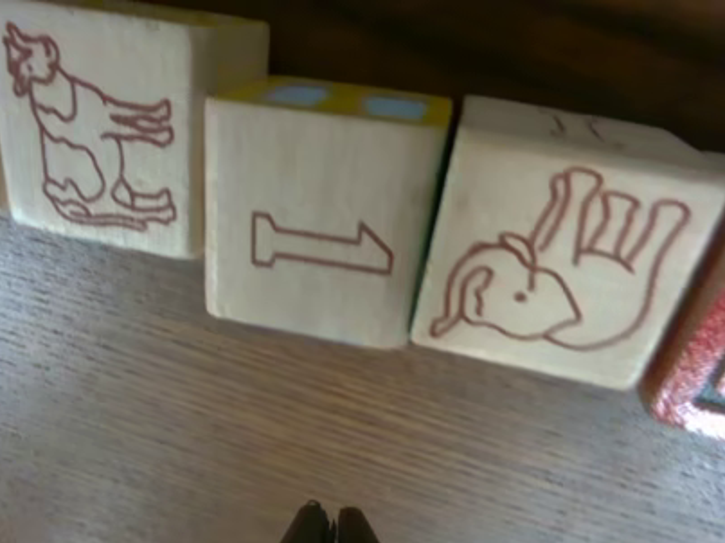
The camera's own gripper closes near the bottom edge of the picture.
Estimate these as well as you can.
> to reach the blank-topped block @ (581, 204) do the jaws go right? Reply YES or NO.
YES
